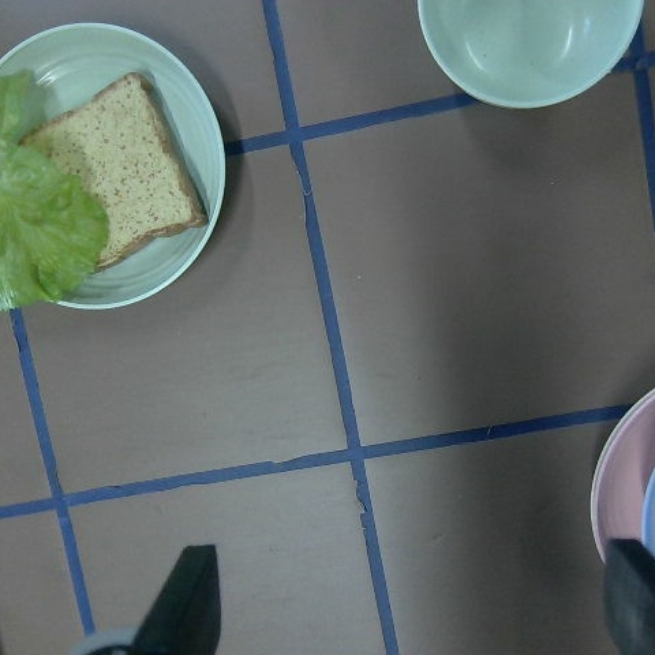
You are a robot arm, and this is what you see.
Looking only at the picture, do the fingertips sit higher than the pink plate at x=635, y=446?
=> No.
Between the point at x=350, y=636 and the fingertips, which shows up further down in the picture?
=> In the picture, the point at x=350, y=636 appears further down.
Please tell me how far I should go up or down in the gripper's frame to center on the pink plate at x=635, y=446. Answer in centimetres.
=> Move the gripper 5.8 centimetres down.
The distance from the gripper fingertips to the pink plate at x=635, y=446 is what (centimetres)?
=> About 34.4 centimetres straight-line.
